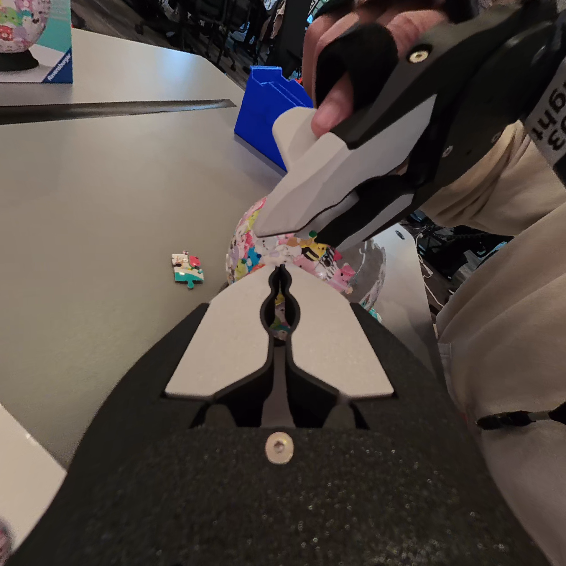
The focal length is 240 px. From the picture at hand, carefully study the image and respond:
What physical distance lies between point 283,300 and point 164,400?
91mm

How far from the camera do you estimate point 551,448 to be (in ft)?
0.680

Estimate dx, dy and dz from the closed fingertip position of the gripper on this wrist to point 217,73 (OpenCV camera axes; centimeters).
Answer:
(-16.3, -51.8, 45.5)

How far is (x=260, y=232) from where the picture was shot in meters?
0.118

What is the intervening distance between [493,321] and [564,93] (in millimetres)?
267

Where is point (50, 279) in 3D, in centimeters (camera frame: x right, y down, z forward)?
(-15.8, -0.2, 16.2)

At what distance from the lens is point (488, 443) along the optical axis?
25.9cm

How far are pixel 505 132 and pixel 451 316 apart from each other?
0.853 feet

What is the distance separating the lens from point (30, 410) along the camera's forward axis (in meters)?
0.124

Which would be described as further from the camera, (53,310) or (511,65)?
(53,310)

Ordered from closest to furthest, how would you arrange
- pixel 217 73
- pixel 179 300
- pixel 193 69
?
pixel 179 300 → pixel 193 69 → pixel 217 73

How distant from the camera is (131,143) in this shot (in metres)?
0.281

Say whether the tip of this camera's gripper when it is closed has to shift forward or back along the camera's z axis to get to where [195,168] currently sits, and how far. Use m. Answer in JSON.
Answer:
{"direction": "forward", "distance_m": 0.178}

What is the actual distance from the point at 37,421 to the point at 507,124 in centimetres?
29.5

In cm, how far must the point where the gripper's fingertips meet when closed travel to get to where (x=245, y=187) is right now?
26.4

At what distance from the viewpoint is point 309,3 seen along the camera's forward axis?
168.4 centimetres

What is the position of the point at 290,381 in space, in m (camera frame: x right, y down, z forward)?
(0.002, 0.030, 0.073)

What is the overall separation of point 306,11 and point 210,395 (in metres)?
2.560

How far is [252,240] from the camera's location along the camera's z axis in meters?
0.150

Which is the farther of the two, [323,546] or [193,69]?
[193,69]

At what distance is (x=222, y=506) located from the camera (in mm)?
41

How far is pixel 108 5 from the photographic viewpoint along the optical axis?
2.127 meters

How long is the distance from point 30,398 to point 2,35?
315mm

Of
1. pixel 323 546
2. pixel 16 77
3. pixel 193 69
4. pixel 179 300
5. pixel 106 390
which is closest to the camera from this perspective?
pixel 323 546

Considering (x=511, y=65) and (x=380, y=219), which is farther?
(x=380, y=219)

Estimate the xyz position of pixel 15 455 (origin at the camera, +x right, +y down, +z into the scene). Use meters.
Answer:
(-0.128, 0.082, 0.113)

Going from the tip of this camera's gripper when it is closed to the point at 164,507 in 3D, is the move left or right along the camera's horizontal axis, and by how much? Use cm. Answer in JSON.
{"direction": "left", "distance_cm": 1.9}
